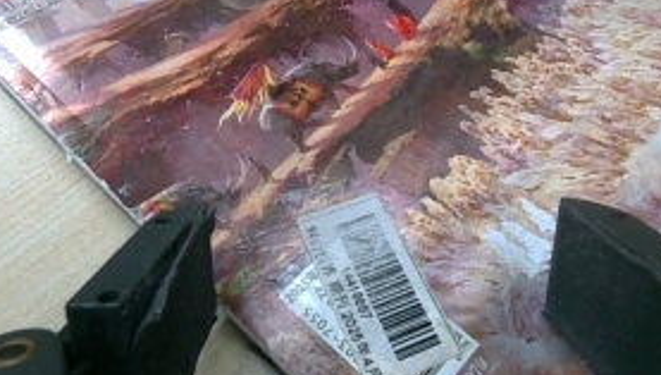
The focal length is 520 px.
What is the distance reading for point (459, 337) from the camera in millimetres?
98

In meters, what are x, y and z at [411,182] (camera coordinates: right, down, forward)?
(0.019, -0.001, 0.118)

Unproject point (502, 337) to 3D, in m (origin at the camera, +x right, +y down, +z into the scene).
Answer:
(0.033, 0.029, 0.098)

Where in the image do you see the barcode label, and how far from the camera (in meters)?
(373,297), 0.103 meters

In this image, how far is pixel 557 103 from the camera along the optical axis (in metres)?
0.131

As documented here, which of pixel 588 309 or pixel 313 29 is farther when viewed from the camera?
pixel 313 29

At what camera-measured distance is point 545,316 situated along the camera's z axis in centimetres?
10.0

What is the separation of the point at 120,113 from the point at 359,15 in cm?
7.2

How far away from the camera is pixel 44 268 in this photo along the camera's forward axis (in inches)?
4.59

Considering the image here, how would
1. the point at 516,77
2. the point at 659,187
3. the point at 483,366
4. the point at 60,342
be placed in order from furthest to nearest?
the point at 516,77 > the point at 659,187 > the point at 483,366 > the point at 60,342

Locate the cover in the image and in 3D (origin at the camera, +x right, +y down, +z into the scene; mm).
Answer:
(504,91), at (45, -25, 133)

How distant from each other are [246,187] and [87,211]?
0.040 metres

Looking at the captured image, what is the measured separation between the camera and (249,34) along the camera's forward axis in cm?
14.9

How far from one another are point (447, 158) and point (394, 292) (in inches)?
1.44

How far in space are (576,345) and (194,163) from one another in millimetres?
90

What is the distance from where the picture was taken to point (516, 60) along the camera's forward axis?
5.51 inches

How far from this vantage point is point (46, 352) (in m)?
0.061

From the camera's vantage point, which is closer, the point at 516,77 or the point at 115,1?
the point at 516,77

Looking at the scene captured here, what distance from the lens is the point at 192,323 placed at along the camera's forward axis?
80 mm
